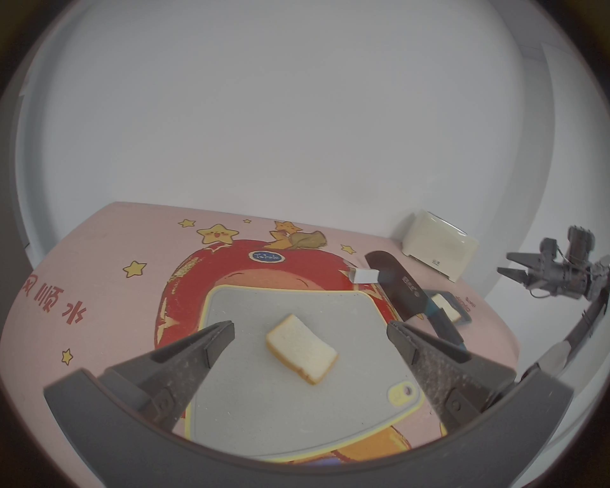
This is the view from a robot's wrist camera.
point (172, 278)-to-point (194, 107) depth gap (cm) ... 6.2
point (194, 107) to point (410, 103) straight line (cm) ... 48.6
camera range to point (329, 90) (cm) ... 26.5
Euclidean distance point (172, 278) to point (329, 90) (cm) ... 44.0
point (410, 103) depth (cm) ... 27.4
